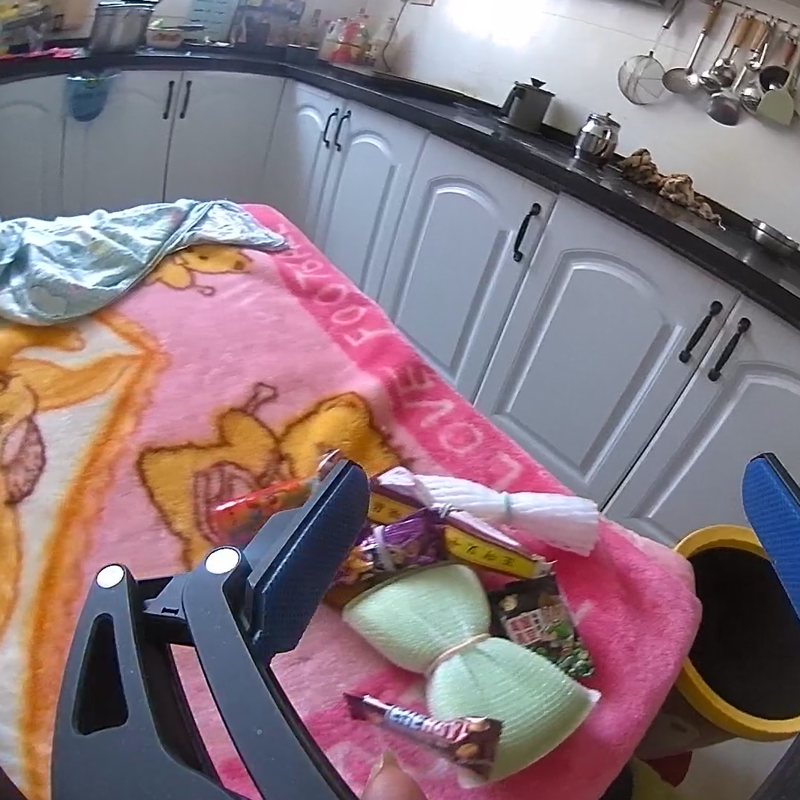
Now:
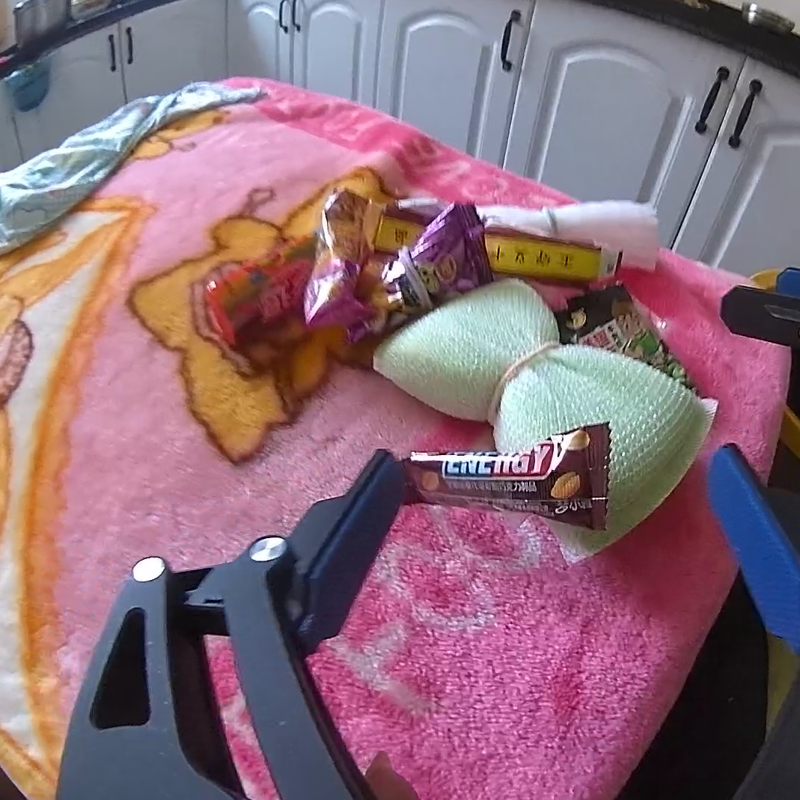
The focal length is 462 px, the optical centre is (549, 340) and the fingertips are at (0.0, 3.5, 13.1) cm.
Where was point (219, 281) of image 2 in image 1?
[220, 484]
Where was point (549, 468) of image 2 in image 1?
[458, 738]
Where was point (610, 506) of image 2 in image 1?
[497, 762]
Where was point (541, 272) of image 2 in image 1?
[487, 564]
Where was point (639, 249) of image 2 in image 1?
[579, 538]
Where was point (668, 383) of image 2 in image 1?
[563, 680]
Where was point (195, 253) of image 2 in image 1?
[200, 438]
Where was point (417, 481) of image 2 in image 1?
[366, 713]
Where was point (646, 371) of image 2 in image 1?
[548, 669]
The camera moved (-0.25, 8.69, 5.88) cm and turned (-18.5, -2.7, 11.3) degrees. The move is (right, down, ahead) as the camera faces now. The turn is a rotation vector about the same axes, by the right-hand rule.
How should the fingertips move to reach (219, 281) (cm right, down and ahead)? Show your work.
In image 1: (220, 484)
Lens distortion: too large to triangulate
Depth ≈ 17.8 cm
Right of the camera ≈ -15.8 cm
Down from the camera ≈ -2.8 cm
From the fingertips = (right, down, depth) - fingertips = (-15.8, -2.8, 17.8) - (0.0, 3.5, 13.1) = (-15.8, -6.3, 4.7) cm
Would the fingertips close on that exact spot? no
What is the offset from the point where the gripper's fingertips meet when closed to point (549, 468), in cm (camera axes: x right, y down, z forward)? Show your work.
In image 1: (458, 738)
Lens distortion: too large to triangulate
Depth ≈ 13.8 cm
Right of the camera = (x - centre x) · depth / focal length = (549 - 549) · 13.8 / 462 = 0.0 cm
Down from the camera = (y - centre y) · depth / focal length = (468 - 340) · 13.8 / 462 = 3.8 cm
From the fingertips = (right, down, depth) - fingertips = (0.0, 3.8, 13.8) - (0.0, 3.5, 13.1) = (0.0, 0.3, 0.7) cm
Would the fingertips close on that exact spot? maybe
